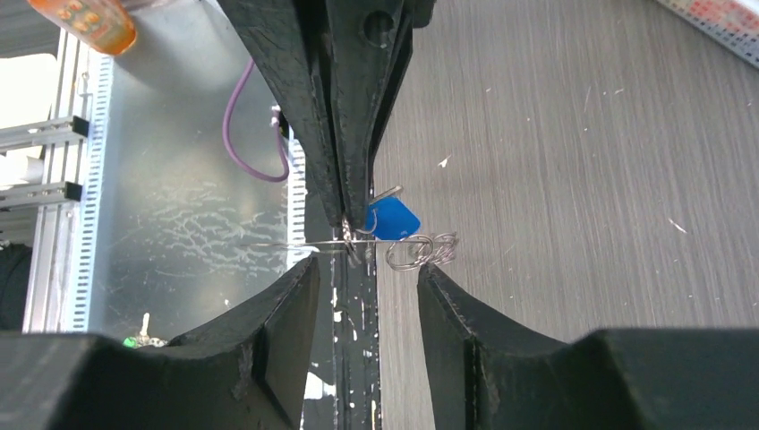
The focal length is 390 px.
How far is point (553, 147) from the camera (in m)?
0.509
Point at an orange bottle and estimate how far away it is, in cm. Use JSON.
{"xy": [96, 20], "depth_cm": 60.8}
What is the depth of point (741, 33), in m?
0.444
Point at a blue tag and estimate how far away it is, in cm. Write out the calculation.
Position in the image: (399, 223)
Endpoints: (376, 235), (406, 206)
Size in the image = sqrt((406 - 376)^2 + (235 - 206)^2) = 42 px
Physical size ≈ 1.9 cm
Distance = focal length * physical size / size in the image = 390 * 1.9 / 42 = 17.6 cm
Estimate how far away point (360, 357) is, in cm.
51.2
